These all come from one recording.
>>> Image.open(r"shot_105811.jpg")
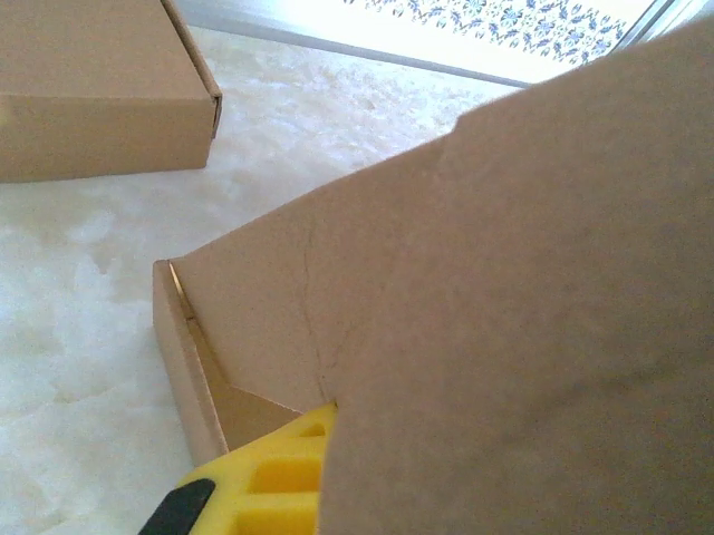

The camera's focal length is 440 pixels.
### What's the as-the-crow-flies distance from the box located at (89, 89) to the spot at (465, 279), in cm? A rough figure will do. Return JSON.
{"result_cm": 23}

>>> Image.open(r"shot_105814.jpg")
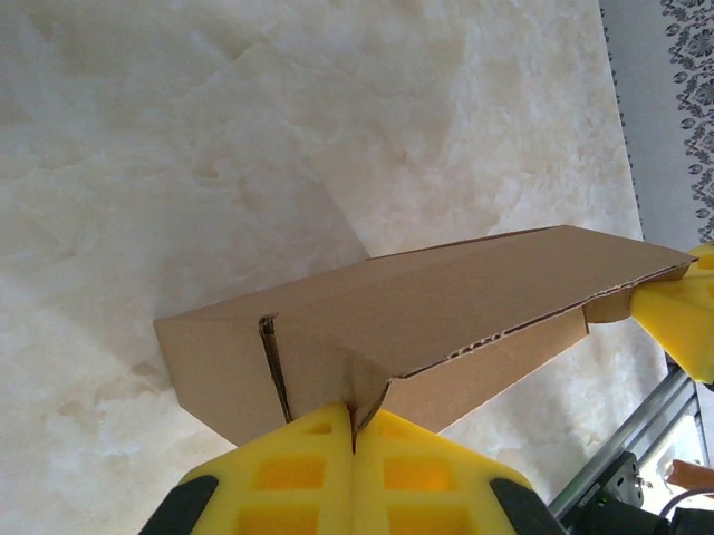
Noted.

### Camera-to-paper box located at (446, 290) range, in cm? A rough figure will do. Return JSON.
{"result_cm": 12}

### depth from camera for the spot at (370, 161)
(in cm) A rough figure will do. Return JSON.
{"result_cm": 32}

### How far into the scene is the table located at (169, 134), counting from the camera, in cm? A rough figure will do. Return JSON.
{"result_cm": 25}

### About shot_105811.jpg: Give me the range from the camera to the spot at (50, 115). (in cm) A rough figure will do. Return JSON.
{"result_cm": 20}

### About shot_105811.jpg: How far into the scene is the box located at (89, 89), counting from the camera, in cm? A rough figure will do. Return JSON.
{"result_cm": 21}

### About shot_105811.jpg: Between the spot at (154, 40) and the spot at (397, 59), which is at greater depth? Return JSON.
{"result": "spot at (397, 59)"}

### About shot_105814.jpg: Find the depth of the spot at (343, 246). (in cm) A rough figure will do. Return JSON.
{"result_cm": 31}

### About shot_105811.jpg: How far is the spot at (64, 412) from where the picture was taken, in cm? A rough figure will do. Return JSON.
{"result_cm": 17}

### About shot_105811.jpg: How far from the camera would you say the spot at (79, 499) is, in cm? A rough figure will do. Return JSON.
{"result_cm": 16}

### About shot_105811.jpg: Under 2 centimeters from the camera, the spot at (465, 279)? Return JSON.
{"result": false}

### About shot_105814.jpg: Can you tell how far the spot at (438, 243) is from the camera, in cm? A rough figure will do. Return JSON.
{"result_cm": 36}

